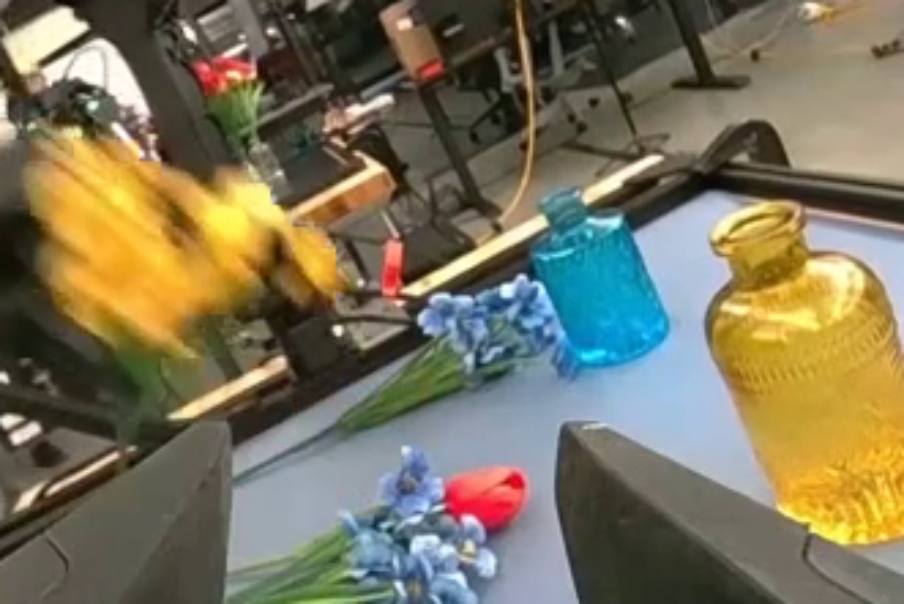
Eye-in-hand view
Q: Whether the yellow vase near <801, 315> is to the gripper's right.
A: yes
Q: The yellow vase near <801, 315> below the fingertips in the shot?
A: no
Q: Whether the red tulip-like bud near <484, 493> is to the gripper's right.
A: yes
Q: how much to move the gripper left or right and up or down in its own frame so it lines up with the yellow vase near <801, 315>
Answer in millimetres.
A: right by 154mm, down by 54mm
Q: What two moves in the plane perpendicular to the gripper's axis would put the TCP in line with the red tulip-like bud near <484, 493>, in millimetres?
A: right by 66mm, down by 186mm
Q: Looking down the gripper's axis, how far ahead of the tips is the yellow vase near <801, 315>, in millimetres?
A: 197mm
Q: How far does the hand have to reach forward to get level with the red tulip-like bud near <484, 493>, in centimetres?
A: 29cm
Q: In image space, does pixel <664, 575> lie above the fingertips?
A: no
